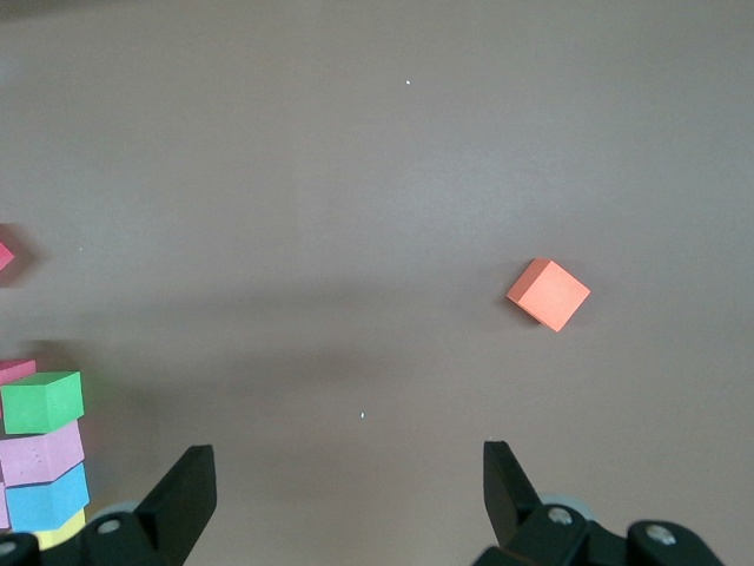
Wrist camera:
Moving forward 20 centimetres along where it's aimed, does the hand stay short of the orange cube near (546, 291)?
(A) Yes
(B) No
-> (A)
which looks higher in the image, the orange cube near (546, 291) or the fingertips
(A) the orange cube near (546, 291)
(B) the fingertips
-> (A)
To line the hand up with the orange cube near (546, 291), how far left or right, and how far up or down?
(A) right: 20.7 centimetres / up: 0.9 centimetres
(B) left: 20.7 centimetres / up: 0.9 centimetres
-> (A)
